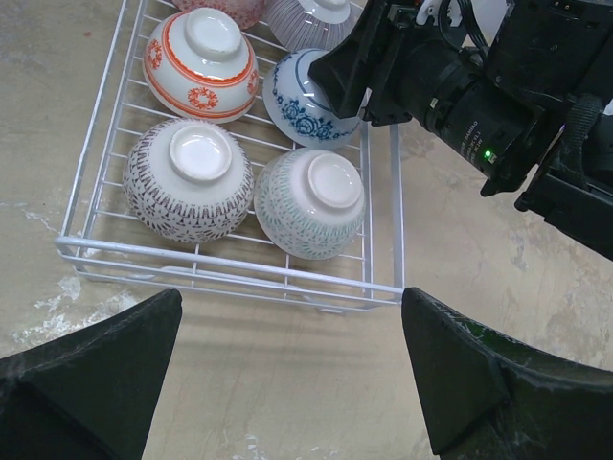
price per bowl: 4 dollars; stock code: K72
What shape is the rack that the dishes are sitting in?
The rack is rectangular.
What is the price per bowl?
The price per bowl is 4 dollars.
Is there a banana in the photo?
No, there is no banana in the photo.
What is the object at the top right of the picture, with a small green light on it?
A black robotic gripper or arm
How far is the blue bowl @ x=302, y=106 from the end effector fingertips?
26.6 centimeters
